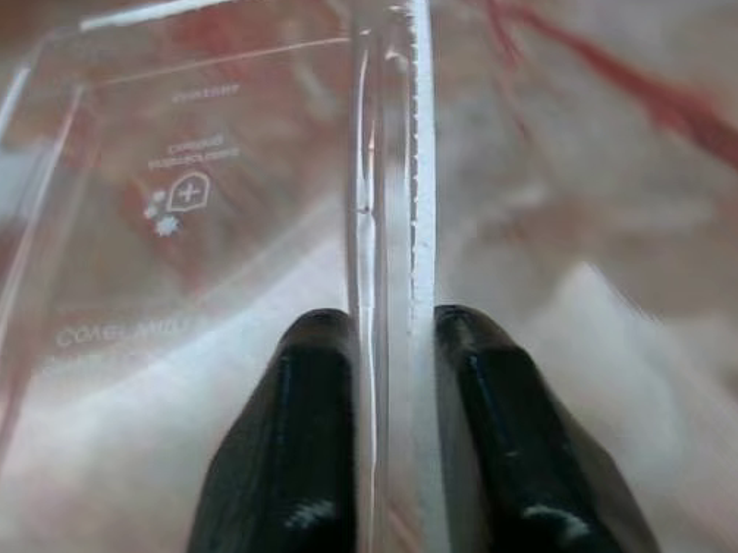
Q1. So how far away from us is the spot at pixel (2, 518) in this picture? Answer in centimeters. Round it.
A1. About 14 cm

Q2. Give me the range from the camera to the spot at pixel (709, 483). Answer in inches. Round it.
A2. About 5 in

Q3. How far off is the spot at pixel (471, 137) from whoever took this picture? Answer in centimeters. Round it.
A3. About 21 cm

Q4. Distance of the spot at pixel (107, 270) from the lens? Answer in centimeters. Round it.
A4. About 18 cm

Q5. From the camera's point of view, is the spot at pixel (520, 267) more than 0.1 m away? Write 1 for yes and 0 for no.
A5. 1

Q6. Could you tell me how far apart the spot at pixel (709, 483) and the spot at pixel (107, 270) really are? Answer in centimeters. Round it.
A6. About 17 cm

